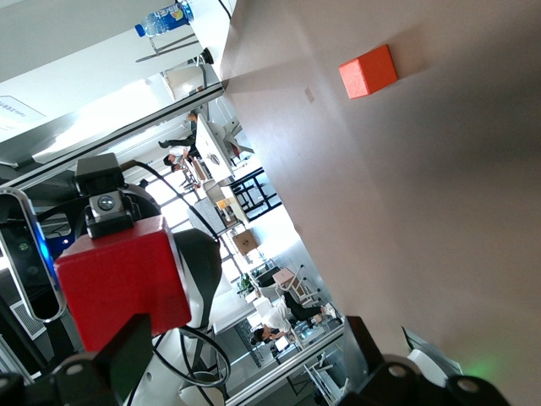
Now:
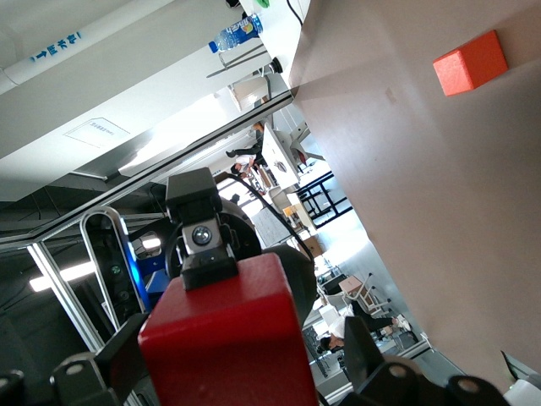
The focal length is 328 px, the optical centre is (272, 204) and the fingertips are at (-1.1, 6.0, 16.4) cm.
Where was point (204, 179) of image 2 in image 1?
[110, 161]
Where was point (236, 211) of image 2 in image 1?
[143, 194]
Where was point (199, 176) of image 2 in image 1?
[105, 158]
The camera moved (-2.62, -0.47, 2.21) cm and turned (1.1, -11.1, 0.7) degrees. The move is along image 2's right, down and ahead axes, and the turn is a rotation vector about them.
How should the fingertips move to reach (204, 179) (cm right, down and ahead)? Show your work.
In image 1: (110, 161)
Lens distortion: too large to triangulate
Depth ≈ 18.3 cm
Right of the camera = (x - centre x) * depth / focal length = (204 - 272) * 18.3 / 328 = -3.8 cm
Down from the camera = (y - centre y) * depth / focal length = (179 - 204) * 18.3 / 328 = -1.4 cm
Offset = (right, down, depth) - fingertips = (-3.8, -1.4, 18.3) - (-1.1, 6.0, 16.4) = (-2.7, -7.4, 1.9) cm
Between the fingers? no
